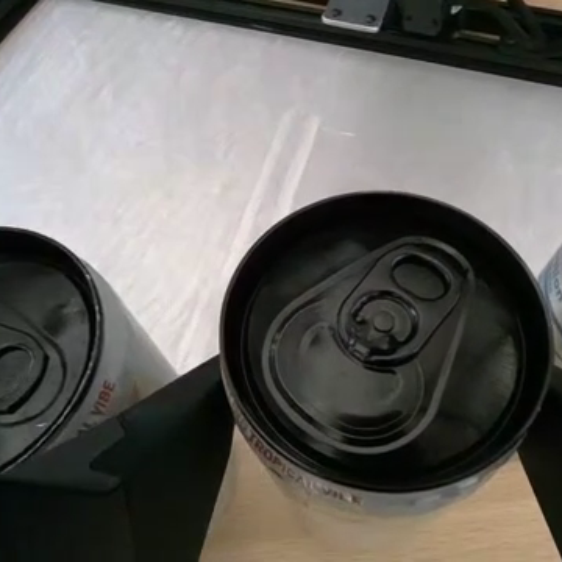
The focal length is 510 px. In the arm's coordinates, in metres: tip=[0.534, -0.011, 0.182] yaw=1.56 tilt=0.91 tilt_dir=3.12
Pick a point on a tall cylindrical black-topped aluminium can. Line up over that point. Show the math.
Tall cylindrical black-topped aluminium can: at (384, 352)
Spot straight below the gripper: (364, 374)
Gap right in the picture ≈ 0.001 m
Gap up in the picture ≈ -0.006 m (as if seen from straight overhead; perspective puts the point's pixel above the landing spot)
Picture right, in the arm's axes = (cos(yaw), sin(yaw)) = (cos(1.56), sin(1.56)) = (0.011, 1.000)
Picture up, in the arm's axes = (-sin(yaw), cos(yaw)) = (-1.000, 0.011)
Move = gap right × picture right + gap up × picture up = 0.001 × (0.011, 1.000) + (-0.006) × (-1.000, 0.011) = (0.006, 0.001) m
Goal = tip + move = (0.534, -0.011) + (0.006, 0.001) = (0.540, -0.010) m
Length of the move = √(0.006² + 0.001²) = 0.006 m
Already lined up (within 0.02 m)? 0.006 < 0.02, so yes
